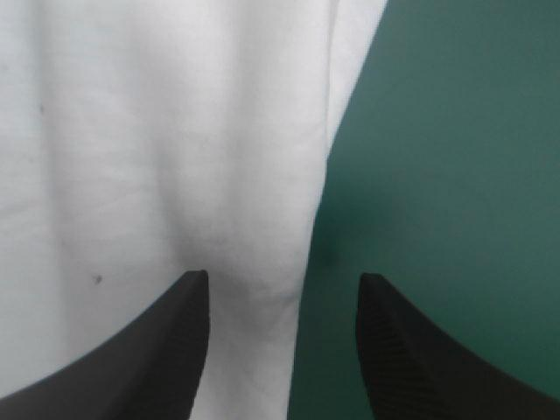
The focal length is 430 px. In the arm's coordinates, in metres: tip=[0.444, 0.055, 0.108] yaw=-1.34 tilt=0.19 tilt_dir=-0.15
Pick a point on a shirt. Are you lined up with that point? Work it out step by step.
Shirt: at (176, 149)
Where the gripper would land: (278, 271)
Error right in the picture ~ -0.030 m
Error up in the picture ~ 0.042 m
Picture right, in the arm's axes = (cos(yaw), sin(yaw)) = (cos(-1.34), sin(-1.34)) = (0.229, -0.973)
Picture up, in the arm's axes = (-sin(yaw), cos(yaw)) = (0.973, 0.229)
Move = error right * picture right + error up * picture up = -0.030 * (0.229, -0.973) + 0.042 * (0.973, 0.229) = (0.034, 0.039) m
Target = tip + move = (0.444, 0.055) + (0.034, 0.039) = (0.478, 0.094) m
Length of the move = sqrt(0.034**2 + 0.039**2) = 0.052 m
Lined up (within 0.02 m)? 0.052 >= 0.02, so no
